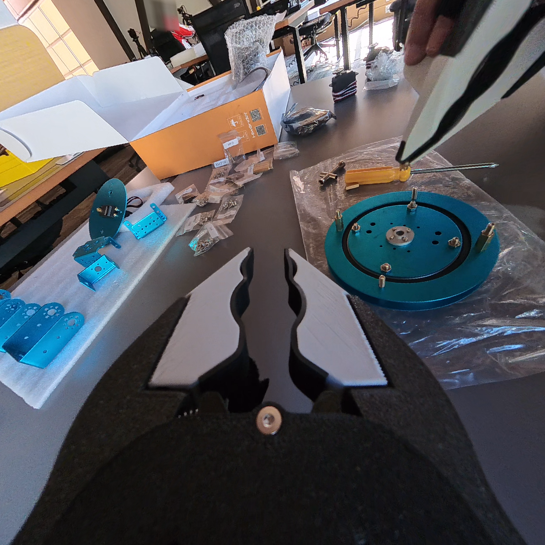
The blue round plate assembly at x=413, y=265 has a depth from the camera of 16.8 centimetres.
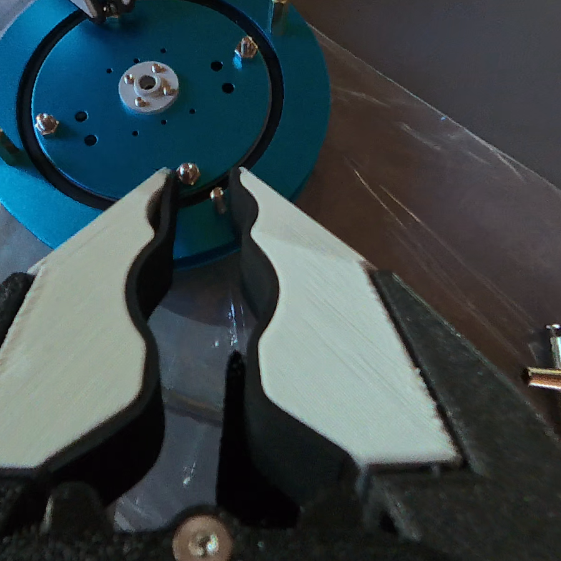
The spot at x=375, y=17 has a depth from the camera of 20.3 centimetres.
